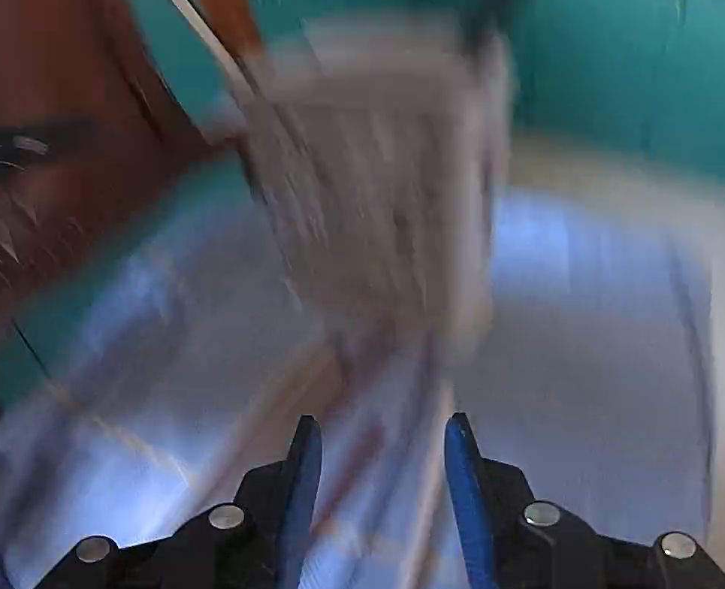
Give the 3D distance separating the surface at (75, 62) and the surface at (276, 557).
Close to 33.8 cm.
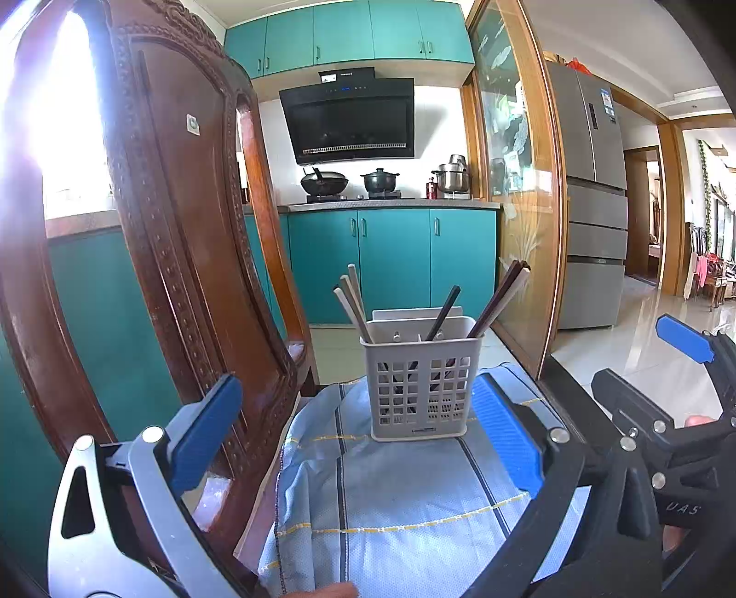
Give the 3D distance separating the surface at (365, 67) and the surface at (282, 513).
Close to 224.7 cm.
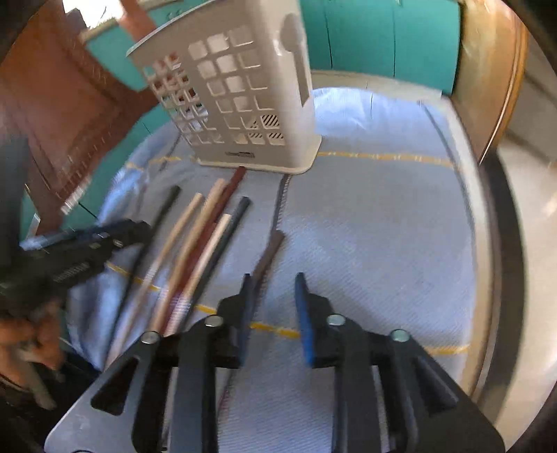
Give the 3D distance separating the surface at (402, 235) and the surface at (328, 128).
Close to 14.2 cm.
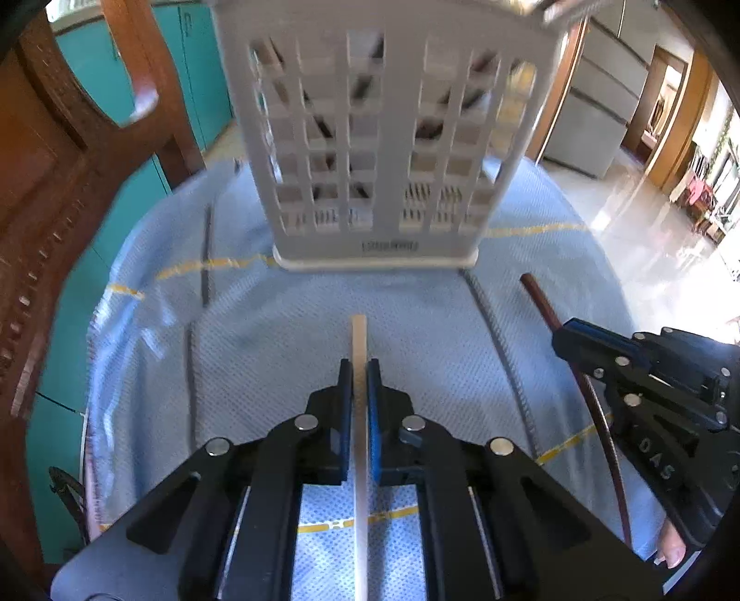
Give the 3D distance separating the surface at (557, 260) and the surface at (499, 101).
Close to 15.3 cm.
